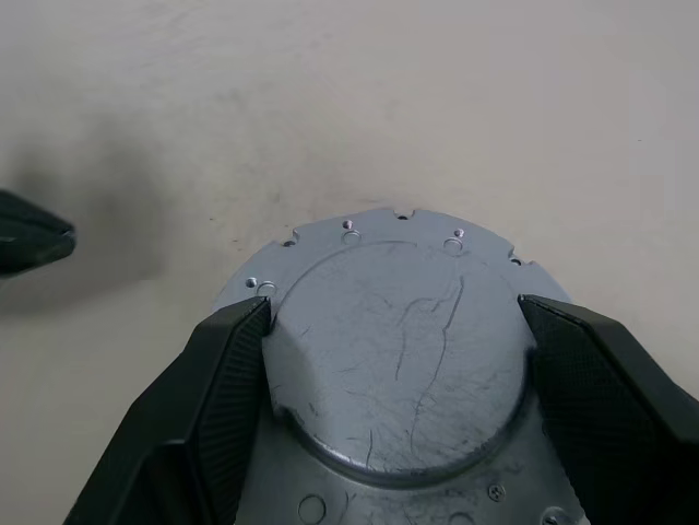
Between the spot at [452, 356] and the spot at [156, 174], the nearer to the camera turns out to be the spot at [452, 356].
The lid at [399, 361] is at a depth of 88mm.
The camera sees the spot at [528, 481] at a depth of 78mm.
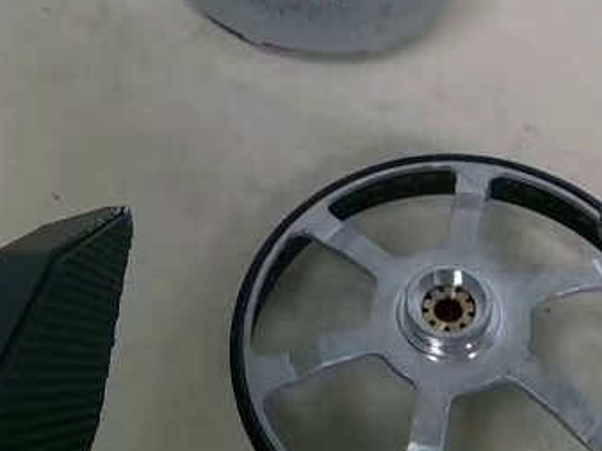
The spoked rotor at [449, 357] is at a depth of 146mm.
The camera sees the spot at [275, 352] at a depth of 153mm.
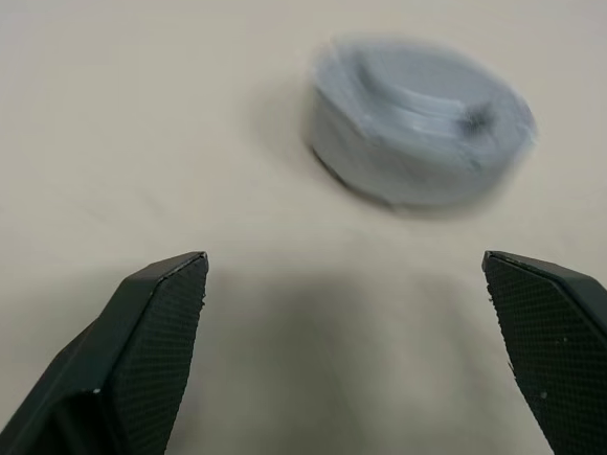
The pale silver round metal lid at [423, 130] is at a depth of 134mm.
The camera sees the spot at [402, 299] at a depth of 127mm.
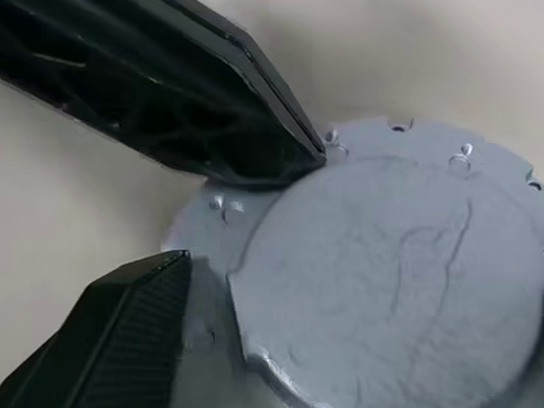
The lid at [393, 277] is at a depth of 91mm.
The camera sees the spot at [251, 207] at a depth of 110mm.
